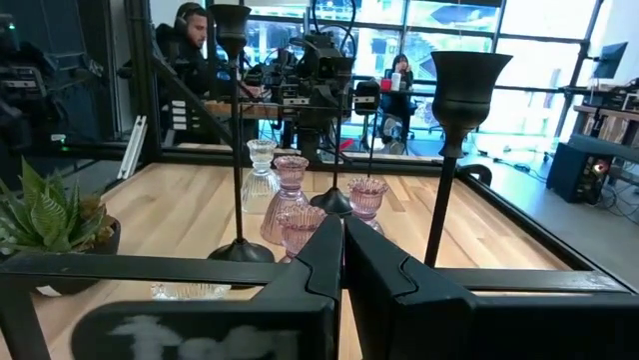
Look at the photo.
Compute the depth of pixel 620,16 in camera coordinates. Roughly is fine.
3.5m.
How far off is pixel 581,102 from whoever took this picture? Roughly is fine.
3.9m.
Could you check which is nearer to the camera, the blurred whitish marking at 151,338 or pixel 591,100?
The blurred whitish marking at 151,338.
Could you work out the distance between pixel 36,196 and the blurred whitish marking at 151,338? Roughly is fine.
0.3m.
